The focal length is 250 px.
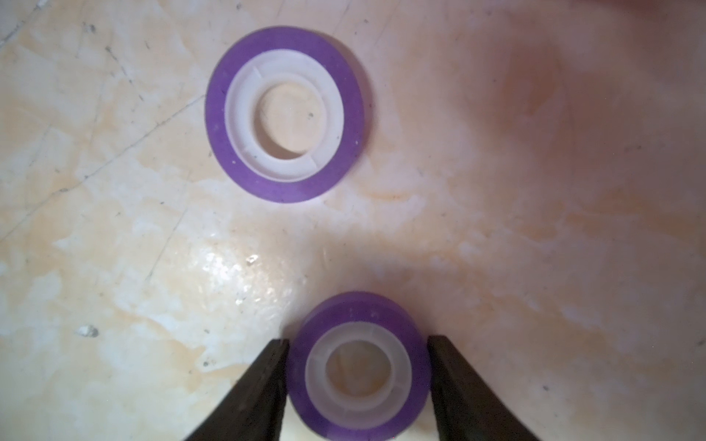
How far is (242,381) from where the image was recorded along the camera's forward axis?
7.3 cm

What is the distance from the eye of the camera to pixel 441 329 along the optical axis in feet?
0.33

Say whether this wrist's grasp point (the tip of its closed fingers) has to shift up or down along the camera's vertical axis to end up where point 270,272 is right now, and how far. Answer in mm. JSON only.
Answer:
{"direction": "up", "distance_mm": 30}

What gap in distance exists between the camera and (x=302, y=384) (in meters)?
0.09

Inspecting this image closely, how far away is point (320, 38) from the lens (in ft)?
0.29

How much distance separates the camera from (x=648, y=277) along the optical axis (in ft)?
0.32

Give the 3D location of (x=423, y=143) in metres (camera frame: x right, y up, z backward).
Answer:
(0.026, 0.026, -0.094)

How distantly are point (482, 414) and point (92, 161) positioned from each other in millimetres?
153

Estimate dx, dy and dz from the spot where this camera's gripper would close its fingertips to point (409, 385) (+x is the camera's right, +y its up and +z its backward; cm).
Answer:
(1.9, -0.5, 0.8)

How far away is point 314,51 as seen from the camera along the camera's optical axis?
9.0 cm

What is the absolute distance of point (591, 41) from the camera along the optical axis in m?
0.09

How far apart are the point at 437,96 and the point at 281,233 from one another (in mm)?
77

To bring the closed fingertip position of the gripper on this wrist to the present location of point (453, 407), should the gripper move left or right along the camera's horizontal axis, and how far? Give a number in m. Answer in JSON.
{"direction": "right", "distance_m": 0.031}

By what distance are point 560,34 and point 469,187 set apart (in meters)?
0.06

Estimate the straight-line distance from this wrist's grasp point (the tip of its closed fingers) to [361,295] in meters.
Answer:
0.02

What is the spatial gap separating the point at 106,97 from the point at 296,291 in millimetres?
100

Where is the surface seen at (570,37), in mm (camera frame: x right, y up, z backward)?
(79, 61, -90)

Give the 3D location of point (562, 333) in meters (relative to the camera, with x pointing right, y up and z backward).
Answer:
(0.084, -0.044, -0.100)

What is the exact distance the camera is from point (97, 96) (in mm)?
94

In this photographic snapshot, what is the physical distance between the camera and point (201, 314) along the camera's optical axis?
101 mm

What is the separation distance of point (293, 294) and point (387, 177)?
5.7 cm

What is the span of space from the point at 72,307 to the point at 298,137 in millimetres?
113
